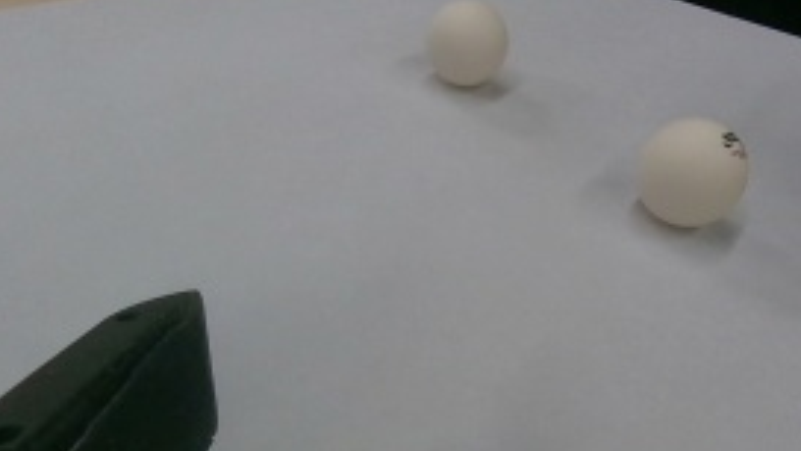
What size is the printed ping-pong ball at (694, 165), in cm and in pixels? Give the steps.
Real span ≈ 3.8 cm
Endpoints: (694, 119), (694, 225)
Apparent span = 225 − 119 = 106 px
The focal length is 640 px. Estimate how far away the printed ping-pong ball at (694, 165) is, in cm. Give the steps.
Depth = focal length × real span / apparent span = 640 × 3.8 / 106 = 22.9 cm
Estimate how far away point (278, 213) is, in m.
0.22
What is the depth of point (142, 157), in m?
0.24
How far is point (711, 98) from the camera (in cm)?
33.9
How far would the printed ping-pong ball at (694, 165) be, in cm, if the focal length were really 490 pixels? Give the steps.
Depth = focal length × real span / apparent span = 490 × 3.8 / 106 = 17.6 cm
